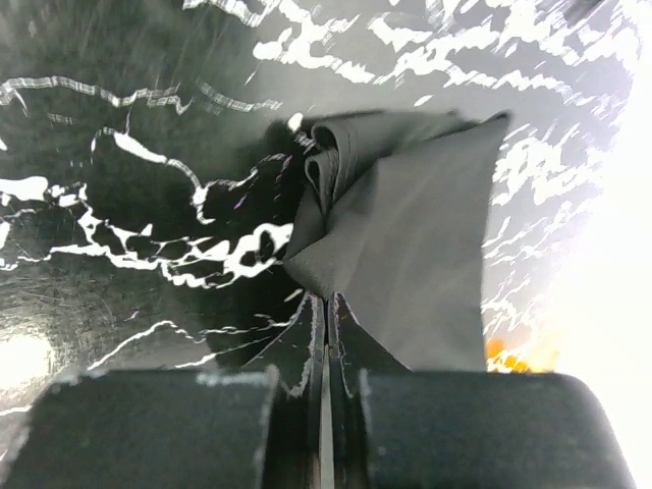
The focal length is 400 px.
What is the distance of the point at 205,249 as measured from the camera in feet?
0.58

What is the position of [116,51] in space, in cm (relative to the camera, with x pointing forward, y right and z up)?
(13.6, -7.4, 6.8)

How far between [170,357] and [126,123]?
4.03 inches

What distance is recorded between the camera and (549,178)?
0.40m

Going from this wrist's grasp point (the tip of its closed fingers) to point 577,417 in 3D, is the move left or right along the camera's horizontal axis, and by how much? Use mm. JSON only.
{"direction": "right", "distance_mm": 22}

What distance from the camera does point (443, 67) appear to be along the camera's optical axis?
0.809ft

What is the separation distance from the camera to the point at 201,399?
0.03 metres

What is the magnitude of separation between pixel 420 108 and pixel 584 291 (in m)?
0.48

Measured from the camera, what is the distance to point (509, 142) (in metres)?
0.32

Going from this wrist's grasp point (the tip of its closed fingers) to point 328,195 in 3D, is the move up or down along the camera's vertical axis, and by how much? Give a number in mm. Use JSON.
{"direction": "up", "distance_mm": 46}

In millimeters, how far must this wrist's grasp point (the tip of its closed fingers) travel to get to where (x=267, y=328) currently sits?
76

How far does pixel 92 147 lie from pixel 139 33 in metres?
0.04

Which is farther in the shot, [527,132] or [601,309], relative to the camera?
[601,309]

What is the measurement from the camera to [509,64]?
0.964 ft

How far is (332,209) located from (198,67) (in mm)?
85

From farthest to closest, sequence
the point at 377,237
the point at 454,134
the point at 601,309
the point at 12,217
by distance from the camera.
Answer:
the point at 601,309, the point at 454,134, the point at 377,237, the point at 12,217

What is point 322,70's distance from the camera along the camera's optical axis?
0.627ft

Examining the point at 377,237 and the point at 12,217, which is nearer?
the point at 12,217

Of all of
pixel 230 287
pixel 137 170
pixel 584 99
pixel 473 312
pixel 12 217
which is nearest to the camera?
pixel 12 217

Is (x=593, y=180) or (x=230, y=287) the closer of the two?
(x=230, y=287)

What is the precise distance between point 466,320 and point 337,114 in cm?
19.5

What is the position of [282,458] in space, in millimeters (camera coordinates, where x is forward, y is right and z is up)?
(48, -6, -25)

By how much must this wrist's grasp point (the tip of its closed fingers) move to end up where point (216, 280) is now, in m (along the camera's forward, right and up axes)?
(0.037, -0.051, 0.005)

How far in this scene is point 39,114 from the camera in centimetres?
12.7

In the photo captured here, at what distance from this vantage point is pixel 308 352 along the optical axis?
89 millimetres

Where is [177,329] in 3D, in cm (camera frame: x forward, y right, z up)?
(18.0, -6.9, -3.7)

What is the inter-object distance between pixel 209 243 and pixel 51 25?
93 millimetres
